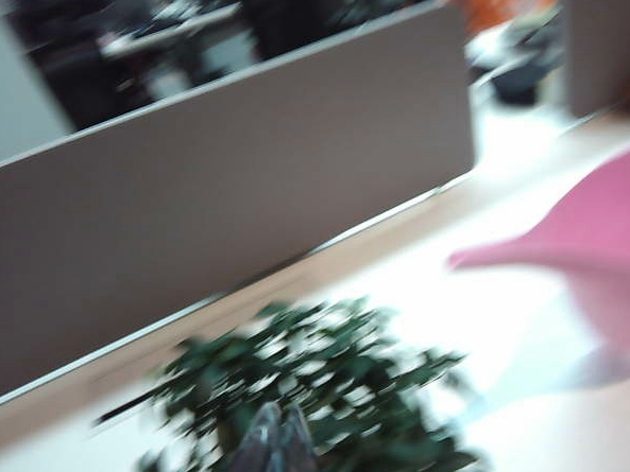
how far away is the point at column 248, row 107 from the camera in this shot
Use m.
0.689 m
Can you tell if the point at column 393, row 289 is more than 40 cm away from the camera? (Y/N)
Y
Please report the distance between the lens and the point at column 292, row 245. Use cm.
84.5 cm
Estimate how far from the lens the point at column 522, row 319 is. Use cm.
64.4 cm
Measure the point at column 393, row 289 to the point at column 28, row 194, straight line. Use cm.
52.8 cm
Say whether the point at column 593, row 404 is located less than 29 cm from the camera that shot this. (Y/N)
N
